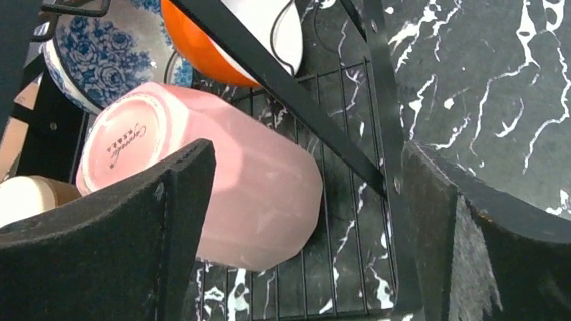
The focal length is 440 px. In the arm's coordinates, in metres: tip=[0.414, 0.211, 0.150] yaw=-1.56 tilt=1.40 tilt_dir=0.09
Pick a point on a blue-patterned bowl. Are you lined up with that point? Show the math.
Blue-patterned bowl: at (107, 53)
Where the gripper would land if lowered vertically: (409, 227)
Error right in the image ≈ -0.217 m
Error up in the image ≈ 0.149 m
Image right, in the arm's axes = (cos(yaw), sin(yaw)) = (cos(-1.56), sin(-1.56)) = (0.011, -1.000)
Image up, in the arm's axes = (-sin(yaw), cos(yaw)) = (1.000, 0.011)
Move = error right × image right + error up × image up = -0.217 × (0.011, -1.000) + 0.149 × (1.000, 0.011) = (0.147, 0.219) m
New position = tip + move = (0.414, 0.211) + (0.147, 0.219) = (0.561, 0.430) m
Length of the move = √(0.147² + 0.219²) = 0.264 m
Lined up (within 0.02 m)? 0.264 ≥ 0.02, so no
